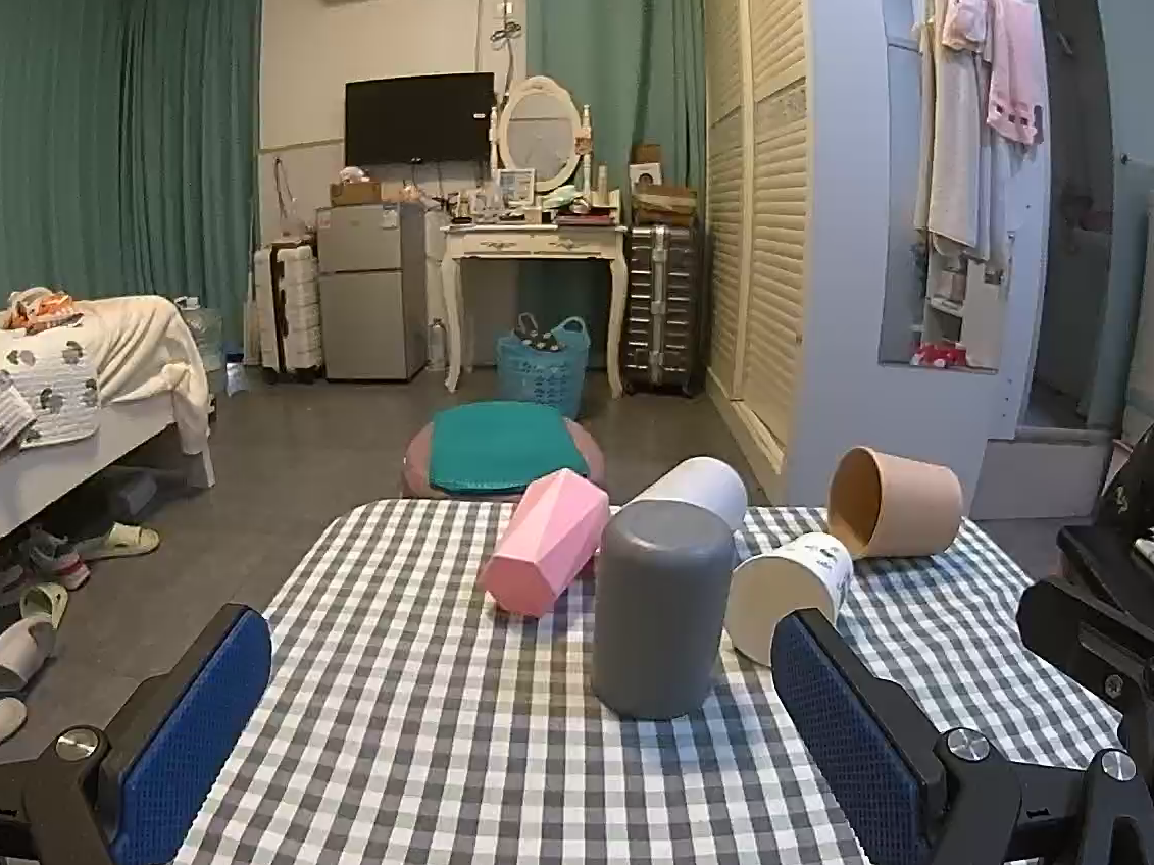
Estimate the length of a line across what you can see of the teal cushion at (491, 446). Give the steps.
Actual size ≈ 18.4 cm
Edge pixels: (431, 446), (575, 446)
Size in the image = 575 - 431 = 144 px
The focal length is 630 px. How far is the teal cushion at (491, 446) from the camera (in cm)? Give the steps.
Depth = focal length · actual size / size in the image = 630 · 18.4 / 144 = 80.5 cm
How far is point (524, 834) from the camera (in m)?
0.23
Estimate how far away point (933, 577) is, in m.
0.40
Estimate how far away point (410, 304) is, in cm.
276.4
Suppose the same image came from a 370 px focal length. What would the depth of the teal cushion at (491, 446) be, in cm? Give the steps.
Depth = focal length · actual size / size in the image = 370 · 18.4 / 144 = 47.3 cm
